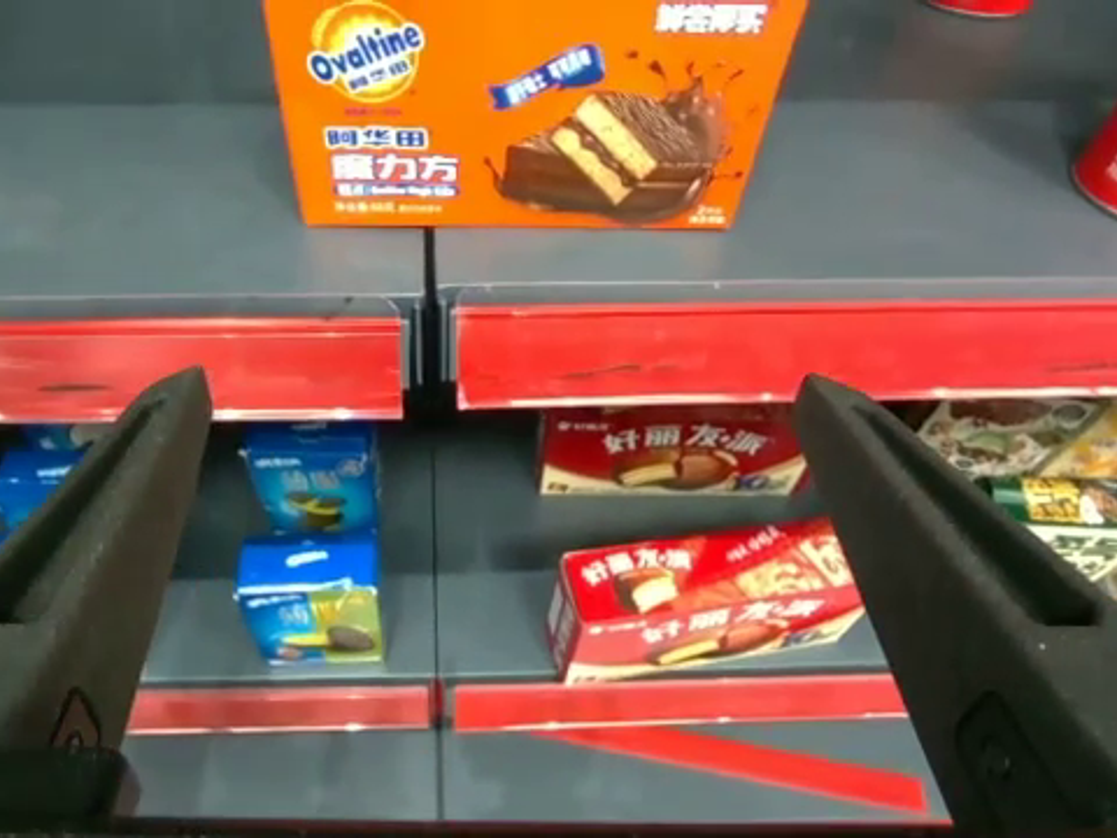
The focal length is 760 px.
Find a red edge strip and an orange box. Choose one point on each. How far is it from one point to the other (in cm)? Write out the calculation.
Red edge strip: at (696, 753), depth ≈ 79.7 cm
Orange box: at (485, 112), depth ≈ 27.8 cm
Difference in the image plane ≈ 52.4 cm
Depth difference = 79.7 - 27.8 = 51.9 cm
Total distance = √(difference in the image plane² + depth difference²) = √(52.4² + 51.9²) = 73.8 cm
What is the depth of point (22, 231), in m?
0.309
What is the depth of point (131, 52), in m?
0.385
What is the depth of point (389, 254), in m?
0.307
